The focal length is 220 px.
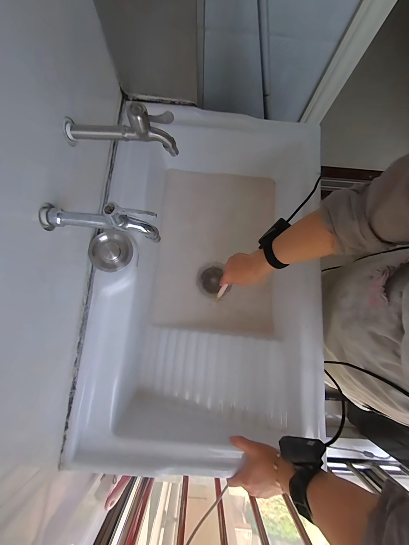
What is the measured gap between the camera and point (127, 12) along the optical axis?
0.684m

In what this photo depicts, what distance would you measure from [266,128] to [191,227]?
33.1cm

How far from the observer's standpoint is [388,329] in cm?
32.9

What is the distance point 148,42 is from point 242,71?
0.358 meters

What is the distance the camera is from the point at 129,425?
0.458 m

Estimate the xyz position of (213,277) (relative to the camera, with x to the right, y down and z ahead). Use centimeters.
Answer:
(2.6, 1.5, 66.6)

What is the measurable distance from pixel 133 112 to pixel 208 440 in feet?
1.983

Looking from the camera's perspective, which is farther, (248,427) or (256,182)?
(256,182)

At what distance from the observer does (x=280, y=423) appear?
498mm

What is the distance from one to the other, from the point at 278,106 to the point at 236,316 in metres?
0.774

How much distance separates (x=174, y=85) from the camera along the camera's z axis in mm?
910

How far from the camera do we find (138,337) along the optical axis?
58.2 centimetres

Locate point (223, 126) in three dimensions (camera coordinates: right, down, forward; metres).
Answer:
(0.051, -0.384, 0.582)

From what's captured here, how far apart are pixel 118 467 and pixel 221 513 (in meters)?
0.452

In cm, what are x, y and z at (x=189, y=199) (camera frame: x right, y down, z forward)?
(-4.7, -22.9, 69.9)

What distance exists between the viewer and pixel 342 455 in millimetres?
991

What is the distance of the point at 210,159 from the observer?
66.9 cm

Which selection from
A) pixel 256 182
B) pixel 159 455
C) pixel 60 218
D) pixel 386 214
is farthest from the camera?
pixel 256 182

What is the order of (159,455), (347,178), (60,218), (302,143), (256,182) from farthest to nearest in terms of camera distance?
(347,178) → (256,182) → (302,143) → (159,455) → (60,218)

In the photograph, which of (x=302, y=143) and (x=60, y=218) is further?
(x=302, y=143)

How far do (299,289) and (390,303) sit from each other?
240mm

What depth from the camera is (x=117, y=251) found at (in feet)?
1.506

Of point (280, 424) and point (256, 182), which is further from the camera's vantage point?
point (256, 182)
